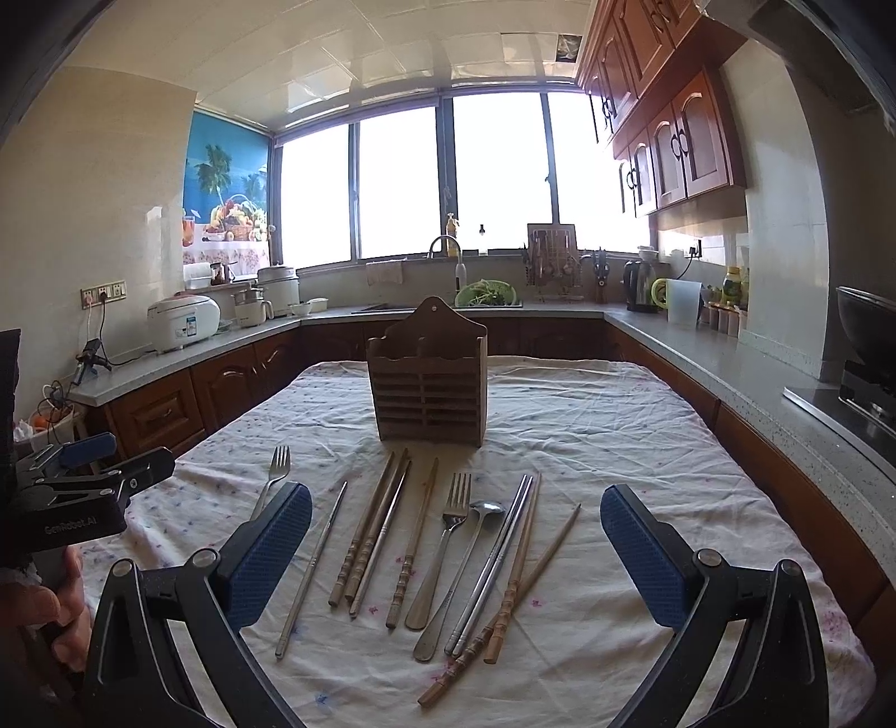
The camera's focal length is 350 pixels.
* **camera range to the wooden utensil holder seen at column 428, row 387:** 43.0 cm
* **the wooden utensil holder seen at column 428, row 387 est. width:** 15.2 cm
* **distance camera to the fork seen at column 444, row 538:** 28.1 cm
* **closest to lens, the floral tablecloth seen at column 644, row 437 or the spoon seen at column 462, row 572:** the spoon
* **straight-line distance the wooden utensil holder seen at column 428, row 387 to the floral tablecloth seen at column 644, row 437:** 30.2 cm
